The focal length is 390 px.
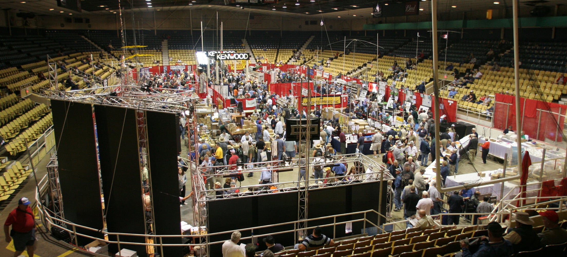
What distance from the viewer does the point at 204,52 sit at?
84.9 feet

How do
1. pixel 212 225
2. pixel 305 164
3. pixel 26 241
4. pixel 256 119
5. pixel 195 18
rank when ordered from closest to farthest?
pixel 26 241 → pixel 212 225 → pixel 305 164 → pixel 256 119 → pixel 195 18

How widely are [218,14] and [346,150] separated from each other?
1295 inches

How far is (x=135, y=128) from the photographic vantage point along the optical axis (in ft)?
25.9

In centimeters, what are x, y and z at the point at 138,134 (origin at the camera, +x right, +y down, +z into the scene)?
(-294, 11, 789)

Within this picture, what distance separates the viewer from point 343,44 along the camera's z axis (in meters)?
42.0

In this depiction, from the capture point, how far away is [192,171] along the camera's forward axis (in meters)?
9.69

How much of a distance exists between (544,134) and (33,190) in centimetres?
1671

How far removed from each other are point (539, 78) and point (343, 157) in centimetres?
1342

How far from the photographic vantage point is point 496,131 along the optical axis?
17.0 meters

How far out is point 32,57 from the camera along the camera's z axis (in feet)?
82.9

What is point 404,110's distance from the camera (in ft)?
69.4

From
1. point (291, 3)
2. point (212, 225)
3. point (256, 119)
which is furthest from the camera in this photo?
point (291, 3)

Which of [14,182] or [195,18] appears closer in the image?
[14,182]

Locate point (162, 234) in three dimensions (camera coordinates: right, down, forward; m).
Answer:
(-2.57, 2.25, 8.30)

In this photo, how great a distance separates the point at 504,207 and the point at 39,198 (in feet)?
33.3

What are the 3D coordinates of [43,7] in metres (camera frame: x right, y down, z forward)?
(-15.92, -8.04, 25.84)

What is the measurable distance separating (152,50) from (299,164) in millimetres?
37166

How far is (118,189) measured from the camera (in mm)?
8250

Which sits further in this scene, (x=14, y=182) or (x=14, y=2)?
(x=14, y=2)

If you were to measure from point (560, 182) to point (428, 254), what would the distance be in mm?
4648

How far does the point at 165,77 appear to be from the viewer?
30219 mm

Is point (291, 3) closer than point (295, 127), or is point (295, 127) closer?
point (295, 127)
